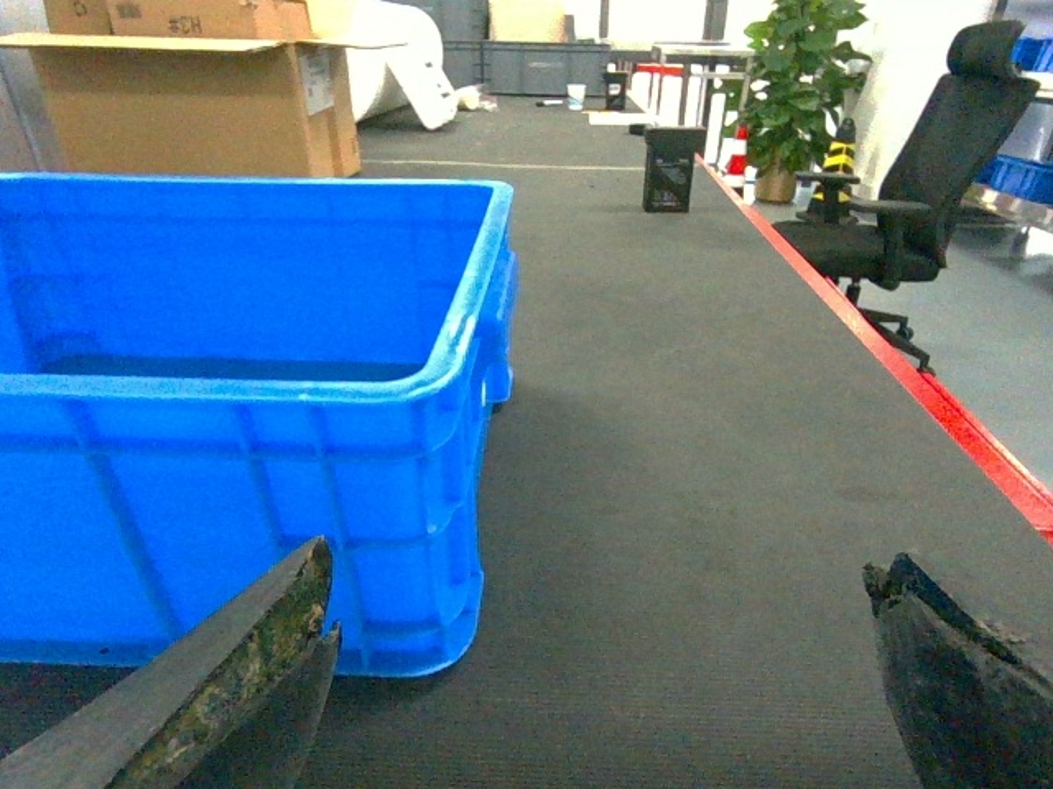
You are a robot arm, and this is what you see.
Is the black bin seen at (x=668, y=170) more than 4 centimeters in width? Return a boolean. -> True
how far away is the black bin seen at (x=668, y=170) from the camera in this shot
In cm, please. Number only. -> 108.3
